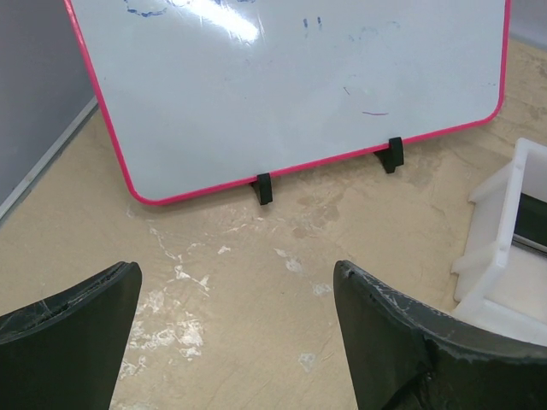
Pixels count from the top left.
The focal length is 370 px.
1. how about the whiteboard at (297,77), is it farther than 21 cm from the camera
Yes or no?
Yes.
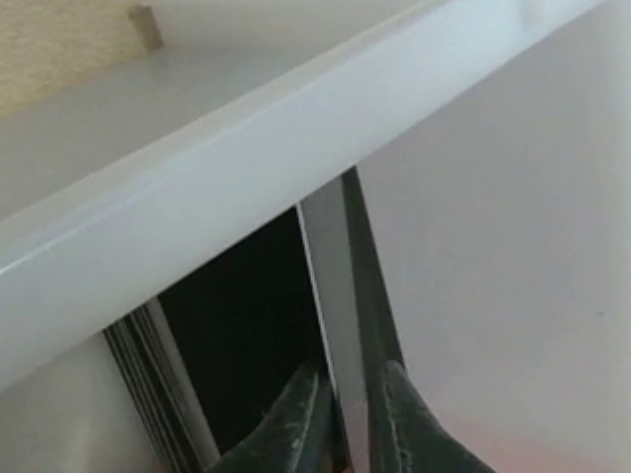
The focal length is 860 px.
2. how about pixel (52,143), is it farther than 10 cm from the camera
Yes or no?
Yes.
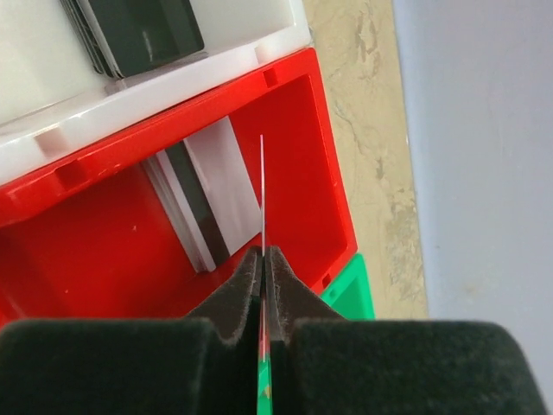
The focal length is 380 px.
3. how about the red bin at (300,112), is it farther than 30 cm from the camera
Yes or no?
No.
